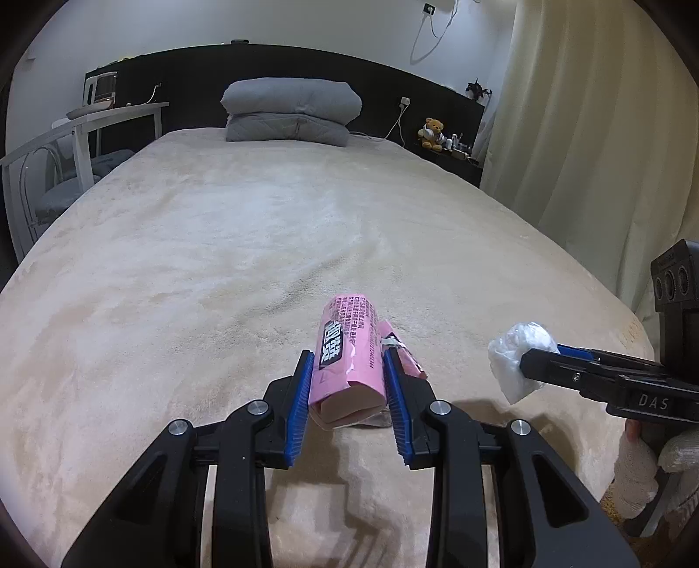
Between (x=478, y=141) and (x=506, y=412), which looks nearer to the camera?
(x=506, y=412)

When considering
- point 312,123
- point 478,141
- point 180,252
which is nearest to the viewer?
point 180,252

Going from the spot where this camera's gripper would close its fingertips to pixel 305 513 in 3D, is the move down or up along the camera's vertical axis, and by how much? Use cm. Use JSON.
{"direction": "down", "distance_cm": 10.5}

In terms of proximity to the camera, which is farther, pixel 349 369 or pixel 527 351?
pixel 527 351

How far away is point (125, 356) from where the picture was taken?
0.166 metres

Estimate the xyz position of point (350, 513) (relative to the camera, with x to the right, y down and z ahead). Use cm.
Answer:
(-0.1, 14.3, 13.1)

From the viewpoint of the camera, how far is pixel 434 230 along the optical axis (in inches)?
19.74

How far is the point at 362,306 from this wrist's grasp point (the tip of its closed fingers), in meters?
0.028

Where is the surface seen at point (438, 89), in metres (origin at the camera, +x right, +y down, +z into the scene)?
(0.656, -1.528, 1.540)

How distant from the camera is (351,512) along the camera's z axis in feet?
0.431

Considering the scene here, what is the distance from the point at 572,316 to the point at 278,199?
60.2 cm

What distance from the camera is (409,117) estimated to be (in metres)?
1.633

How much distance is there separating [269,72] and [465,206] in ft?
4.646

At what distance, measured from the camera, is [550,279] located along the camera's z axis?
18.54 inches

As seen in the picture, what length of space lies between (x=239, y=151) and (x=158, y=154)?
12.66 inches

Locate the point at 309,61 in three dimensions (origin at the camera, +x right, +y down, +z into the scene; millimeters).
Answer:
(-255, -1411, 1191)

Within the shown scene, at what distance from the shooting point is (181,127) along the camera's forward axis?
118.0 centimetres

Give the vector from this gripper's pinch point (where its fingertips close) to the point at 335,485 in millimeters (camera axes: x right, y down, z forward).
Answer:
(-11, 94, 15)

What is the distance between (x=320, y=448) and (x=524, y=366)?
0.480 ft

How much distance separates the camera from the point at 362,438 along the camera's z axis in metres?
0.176

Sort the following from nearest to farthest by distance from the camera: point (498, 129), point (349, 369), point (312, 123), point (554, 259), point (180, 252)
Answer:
point (349, 369), point (180, 252), point (554, 259), point (312, 123), point (498, 129)

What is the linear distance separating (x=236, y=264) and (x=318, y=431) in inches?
8.23

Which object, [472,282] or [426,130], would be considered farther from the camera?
[426,130]

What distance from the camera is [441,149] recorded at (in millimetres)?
1746

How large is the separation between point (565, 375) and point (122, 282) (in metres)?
0.412

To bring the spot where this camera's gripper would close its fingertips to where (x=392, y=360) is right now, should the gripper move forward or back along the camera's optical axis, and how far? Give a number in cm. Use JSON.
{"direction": "back", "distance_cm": 2.3}

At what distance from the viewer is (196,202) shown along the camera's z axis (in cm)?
43.0
